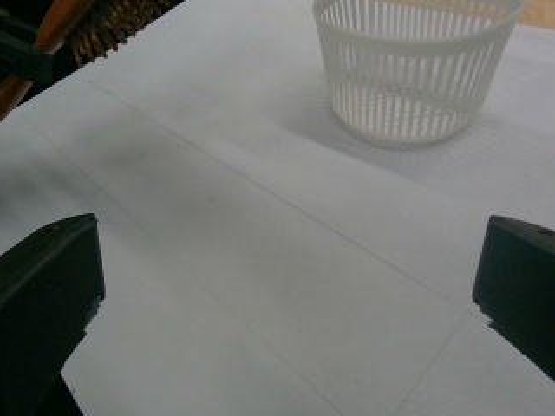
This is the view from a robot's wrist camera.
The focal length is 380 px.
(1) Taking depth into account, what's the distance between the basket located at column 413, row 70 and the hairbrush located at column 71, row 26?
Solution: 21.6 centimetres
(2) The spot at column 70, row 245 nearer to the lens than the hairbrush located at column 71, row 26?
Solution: yes
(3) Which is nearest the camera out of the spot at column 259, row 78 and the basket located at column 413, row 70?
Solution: the basket located at column 413, row 70
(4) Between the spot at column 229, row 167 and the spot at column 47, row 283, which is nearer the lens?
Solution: the spot at column 47, row 283
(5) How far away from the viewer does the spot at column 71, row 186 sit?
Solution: 36.5 centimetres
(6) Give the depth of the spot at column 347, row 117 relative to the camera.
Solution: 32.2 centimetres
